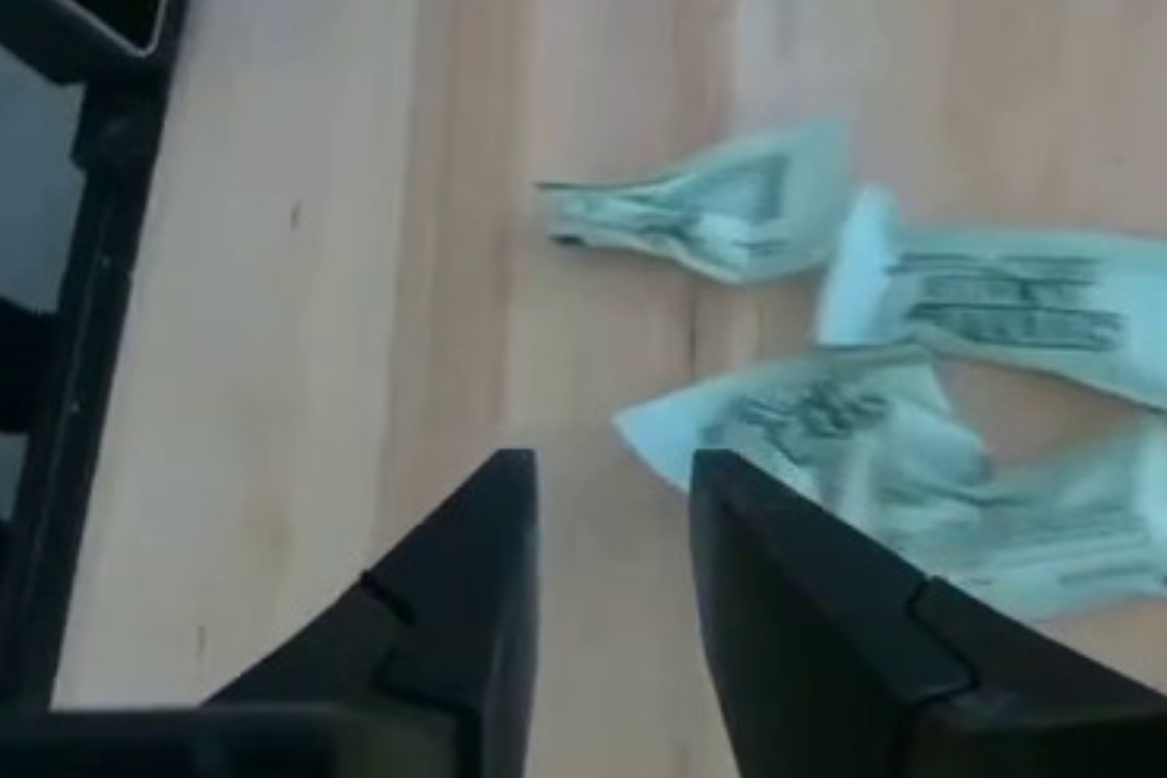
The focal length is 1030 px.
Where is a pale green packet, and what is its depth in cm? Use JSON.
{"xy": [1083, 305], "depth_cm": 16.9}
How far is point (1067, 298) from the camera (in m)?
0.170
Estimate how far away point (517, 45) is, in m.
0.227
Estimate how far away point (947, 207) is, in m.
0.185
